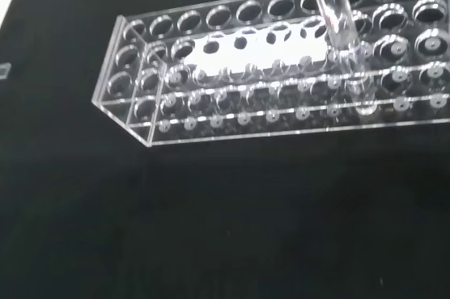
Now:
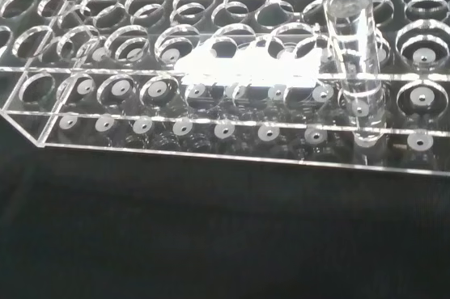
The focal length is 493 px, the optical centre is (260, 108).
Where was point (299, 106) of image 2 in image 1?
[319, 91]
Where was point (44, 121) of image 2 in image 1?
[148, 129]
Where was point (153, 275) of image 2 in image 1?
[246, 213]
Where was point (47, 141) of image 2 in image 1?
[153, 142]
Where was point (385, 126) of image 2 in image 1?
[377, 99]
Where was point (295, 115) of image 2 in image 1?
[318, 101]
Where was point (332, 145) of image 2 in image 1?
[345, 116]
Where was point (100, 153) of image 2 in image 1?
[191, 145]
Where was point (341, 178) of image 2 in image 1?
[354, 136]
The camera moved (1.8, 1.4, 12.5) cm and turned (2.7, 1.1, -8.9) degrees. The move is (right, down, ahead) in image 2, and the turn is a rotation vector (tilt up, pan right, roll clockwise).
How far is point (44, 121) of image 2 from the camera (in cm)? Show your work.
Match in image 1: (148, 129)
Lens distortion: small
Without the rotation = (148, 129) rotated by (-2.7, -1.1, 8.9) degrees = (134, 134)
Disparity in x = 134 - 44 = 90 px
Pixels from centre = 134 - 260 = -126 px
Depth = (focal length * move right - pixels from centre * move ahead) / disparity = (493 * 1.8 - (-126) * 12.5) / 90 = (887.4 - (-1575)) / 90 = 2462.4 / 90 = 27.4 cm
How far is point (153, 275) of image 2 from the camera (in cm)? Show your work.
Match in image 1: (246, 213)
Lens distortion: small
Without the rotation = (246, 213) rotated by (-2.7, -1.1, 8.9) degrees = (218, 233)
Disparity in x = 218 - 153 = 65 px
Pixels from centre = 218 - 260 = -42 px
Depth = (focal length * move right - pixels from centre * move ahead) / disparity = (493 * 1.8 - (-42) * 12.5) / 65 = (887.4 - (-525)) / 65 = 1412.4 / 65 = 21.7 cm
